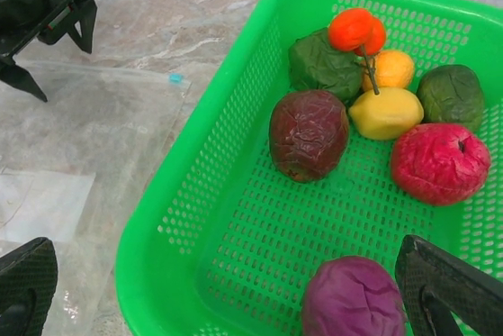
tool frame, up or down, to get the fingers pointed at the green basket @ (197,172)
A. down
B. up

A

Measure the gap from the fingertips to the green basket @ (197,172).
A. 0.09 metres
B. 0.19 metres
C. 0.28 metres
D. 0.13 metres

B

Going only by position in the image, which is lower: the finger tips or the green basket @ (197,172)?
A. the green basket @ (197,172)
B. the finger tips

B

